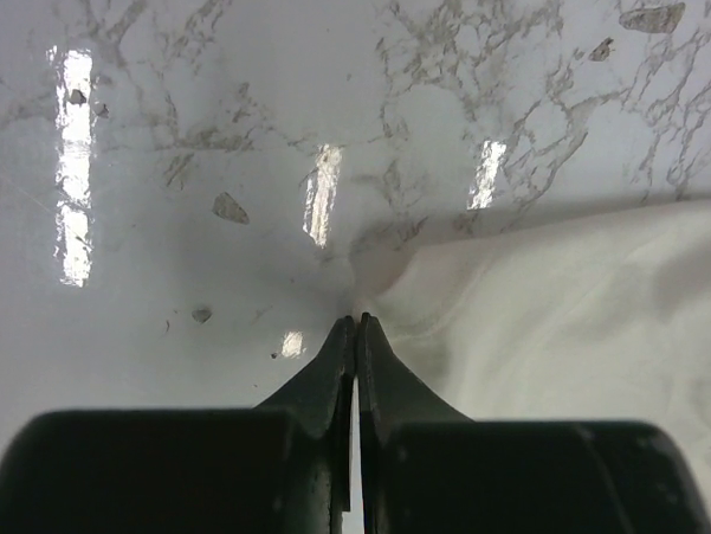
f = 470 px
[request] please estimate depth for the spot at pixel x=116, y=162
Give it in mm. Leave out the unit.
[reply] 115
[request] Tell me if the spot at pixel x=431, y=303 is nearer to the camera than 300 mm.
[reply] yes
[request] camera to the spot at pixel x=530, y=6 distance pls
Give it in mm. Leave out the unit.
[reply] 134
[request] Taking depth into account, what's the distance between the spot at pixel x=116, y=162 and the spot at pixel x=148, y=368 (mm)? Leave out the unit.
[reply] 61
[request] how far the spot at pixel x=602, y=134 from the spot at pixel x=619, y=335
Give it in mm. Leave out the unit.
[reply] 84
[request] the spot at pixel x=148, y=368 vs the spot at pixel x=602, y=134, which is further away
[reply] spot at pixel x=602, y=134
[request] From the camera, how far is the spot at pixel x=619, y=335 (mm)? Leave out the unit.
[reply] 190
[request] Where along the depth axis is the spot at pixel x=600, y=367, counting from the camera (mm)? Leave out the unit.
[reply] 197
